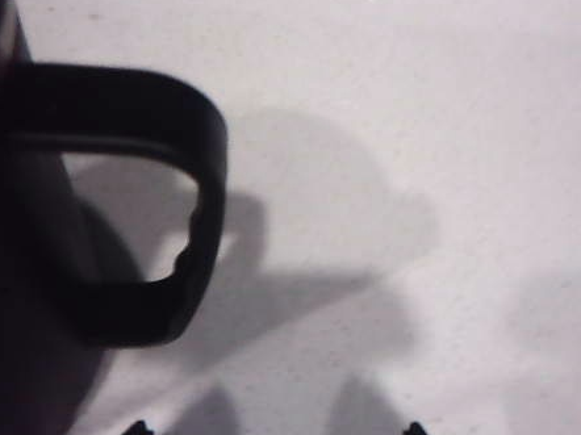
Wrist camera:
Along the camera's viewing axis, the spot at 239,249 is 200 millimetres out.
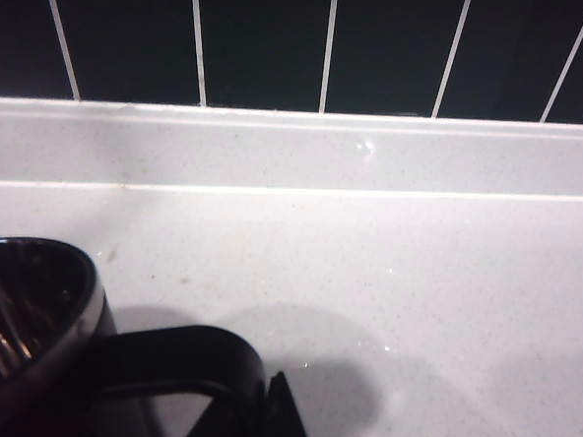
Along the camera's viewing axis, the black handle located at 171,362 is 85 millimetres out.
